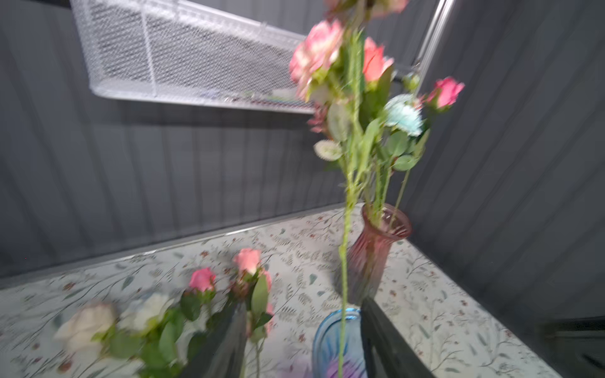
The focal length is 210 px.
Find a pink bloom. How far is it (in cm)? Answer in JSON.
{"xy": [448, 87], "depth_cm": 40.6}
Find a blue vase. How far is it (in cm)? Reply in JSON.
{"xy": [326, 343], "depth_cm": 21.7}
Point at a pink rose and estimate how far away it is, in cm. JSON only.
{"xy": [202, 277], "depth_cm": 42.6}
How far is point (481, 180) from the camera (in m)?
0.584
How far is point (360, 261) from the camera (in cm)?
44.2
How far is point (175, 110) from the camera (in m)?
0.419
